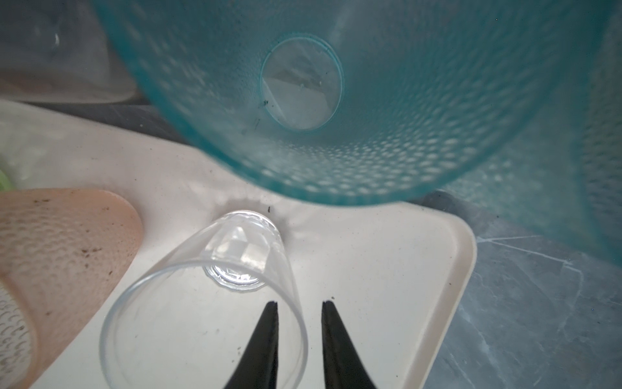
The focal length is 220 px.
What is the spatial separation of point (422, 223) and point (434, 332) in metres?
0.09

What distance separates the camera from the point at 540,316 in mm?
200

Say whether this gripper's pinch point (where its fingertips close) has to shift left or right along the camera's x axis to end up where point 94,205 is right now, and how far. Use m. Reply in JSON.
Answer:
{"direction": "left", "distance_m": 0.107}

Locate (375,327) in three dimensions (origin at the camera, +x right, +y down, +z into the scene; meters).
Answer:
(0.060, 0.109, 0.181)

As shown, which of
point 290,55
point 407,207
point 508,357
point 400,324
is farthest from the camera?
point 508,357

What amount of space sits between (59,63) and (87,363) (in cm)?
19.7

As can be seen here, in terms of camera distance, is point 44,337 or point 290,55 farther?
point 290,55

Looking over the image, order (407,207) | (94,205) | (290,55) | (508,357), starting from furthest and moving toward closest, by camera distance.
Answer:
(508,357)
(407,207)
(290,55)
(94,205)

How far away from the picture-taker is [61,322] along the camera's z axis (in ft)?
0.26

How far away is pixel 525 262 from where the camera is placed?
186 millimetres

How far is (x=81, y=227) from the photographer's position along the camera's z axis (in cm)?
9.7

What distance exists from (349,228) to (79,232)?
14.7 cm

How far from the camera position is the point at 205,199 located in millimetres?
146

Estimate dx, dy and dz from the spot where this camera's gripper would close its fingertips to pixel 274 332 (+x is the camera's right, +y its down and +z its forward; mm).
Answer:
(-10, -2, -16)

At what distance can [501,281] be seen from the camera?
0.615 feet

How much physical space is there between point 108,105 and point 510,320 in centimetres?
35.0

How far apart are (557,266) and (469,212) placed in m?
0.10

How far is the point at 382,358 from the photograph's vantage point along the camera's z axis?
18.8 cm

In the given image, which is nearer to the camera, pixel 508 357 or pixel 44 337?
pixel 44 337

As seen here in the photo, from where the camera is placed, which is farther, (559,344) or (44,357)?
(559,344)

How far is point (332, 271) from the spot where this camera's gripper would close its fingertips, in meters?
0.08

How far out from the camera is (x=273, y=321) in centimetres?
8.1

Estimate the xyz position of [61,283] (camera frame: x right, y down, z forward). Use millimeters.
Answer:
(-89, 33, 80)

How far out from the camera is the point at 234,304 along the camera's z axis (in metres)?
0.14

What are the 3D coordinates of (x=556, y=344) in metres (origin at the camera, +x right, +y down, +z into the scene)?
(0.242, 0.140, 0.209)

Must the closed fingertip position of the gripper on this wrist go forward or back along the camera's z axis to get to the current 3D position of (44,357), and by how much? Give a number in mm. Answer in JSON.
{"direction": "back", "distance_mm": 19}

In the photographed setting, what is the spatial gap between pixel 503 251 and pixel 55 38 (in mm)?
338
